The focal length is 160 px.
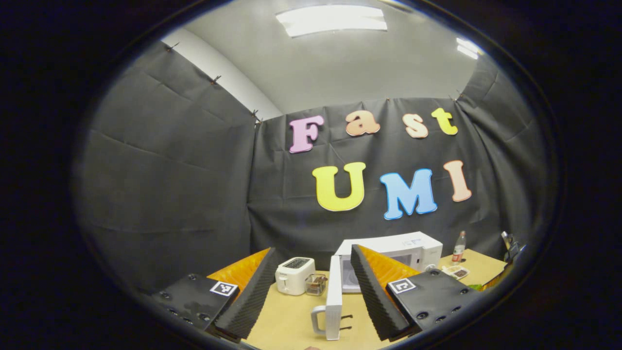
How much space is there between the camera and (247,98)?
1988 millimetres

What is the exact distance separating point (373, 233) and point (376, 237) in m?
0.087

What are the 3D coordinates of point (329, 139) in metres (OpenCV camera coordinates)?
(0.141, -0.322, 1.129)

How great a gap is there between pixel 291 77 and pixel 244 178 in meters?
2.171

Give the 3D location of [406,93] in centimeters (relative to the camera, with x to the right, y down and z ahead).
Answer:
(169.5, -168.3, 198.8)

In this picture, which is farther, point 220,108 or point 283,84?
point 283,84

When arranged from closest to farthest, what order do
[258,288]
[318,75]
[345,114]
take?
[258,288], [345,114], [318,75]

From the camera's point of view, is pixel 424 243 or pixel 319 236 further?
pixel 319 236

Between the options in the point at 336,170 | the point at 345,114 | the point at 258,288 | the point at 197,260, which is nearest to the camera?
the point at 258,288

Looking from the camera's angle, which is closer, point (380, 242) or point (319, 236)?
point (380, 242)

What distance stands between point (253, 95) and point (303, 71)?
0.942 metres

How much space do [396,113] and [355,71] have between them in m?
1.564

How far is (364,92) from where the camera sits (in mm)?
2253

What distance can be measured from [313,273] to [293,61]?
2841mm

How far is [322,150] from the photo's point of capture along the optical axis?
1111mm

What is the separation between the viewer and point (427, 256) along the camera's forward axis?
1.243 ft

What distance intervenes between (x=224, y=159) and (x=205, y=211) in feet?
1.416

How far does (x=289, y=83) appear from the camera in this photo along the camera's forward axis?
2.243m

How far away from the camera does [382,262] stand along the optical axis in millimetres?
97

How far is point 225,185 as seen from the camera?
91.4cm

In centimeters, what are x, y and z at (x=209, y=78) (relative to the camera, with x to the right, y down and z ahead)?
(-81.0, -89.5, 78.3)

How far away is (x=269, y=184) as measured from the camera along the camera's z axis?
109.7cm

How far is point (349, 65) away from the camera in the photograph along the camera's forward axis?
69.87 inches
